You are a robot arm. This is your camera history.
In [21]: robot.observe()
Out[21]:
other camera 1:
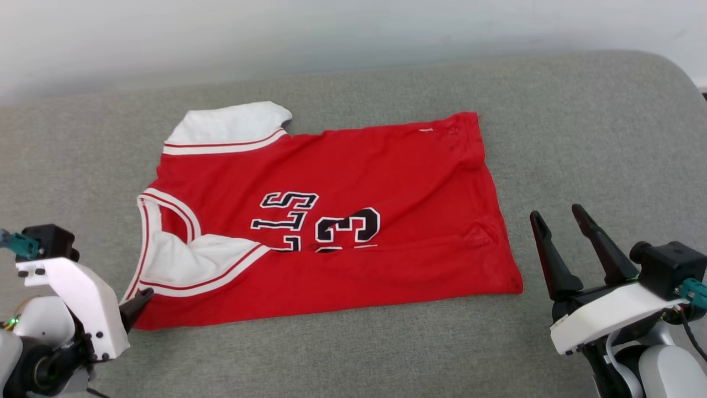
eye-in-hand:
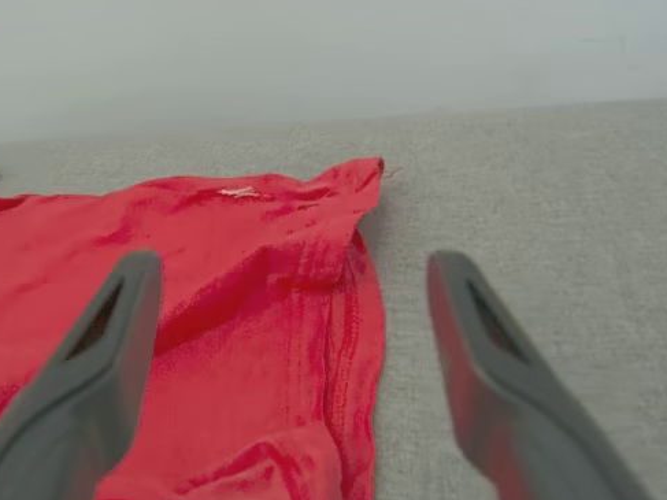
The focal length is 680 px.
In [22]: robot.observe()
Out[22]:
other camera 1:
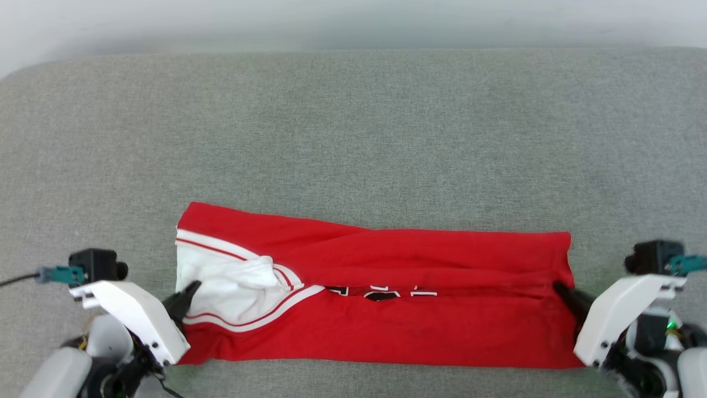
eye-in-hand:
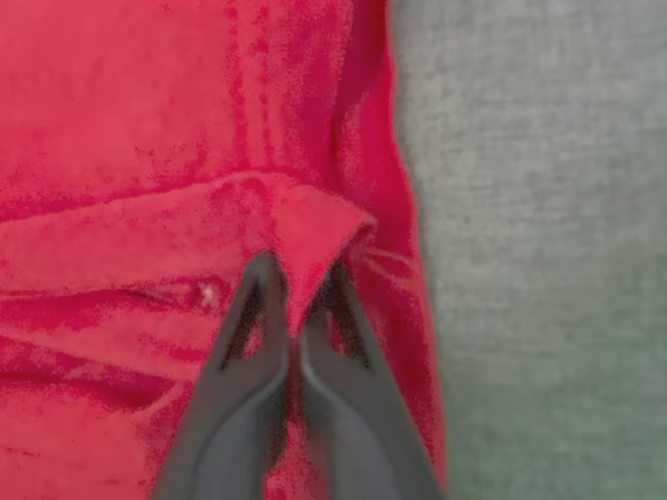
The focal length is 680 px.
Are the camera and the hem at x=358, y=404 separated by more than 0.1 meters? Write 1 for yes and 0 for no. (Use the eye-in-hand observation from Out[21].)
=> 1
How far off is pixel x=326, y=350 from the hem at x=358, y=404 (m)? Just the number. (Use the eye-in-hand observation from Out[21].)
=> 0.029
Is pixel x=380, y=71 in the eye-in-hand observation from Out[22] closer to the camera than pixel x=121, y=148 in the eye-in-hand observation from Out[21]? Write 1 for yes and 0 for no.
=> 1
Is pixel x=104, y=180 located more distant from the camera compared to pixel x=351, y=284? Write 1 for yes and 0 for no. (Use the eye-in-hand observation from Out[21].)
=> 1
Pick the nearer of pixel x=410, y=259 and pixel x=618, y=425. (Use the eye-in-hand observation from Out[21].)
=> pixel x=618, y=425
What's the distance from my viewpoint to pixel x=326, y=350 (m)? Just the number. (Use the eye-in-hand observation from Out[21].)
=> 0.260
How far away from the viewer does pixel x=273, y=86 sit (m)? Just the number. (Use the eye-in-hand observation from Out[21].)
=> 0.605
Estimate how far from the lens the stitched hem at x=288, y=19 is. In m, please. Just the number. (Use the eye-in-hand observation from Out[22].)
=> 0.098
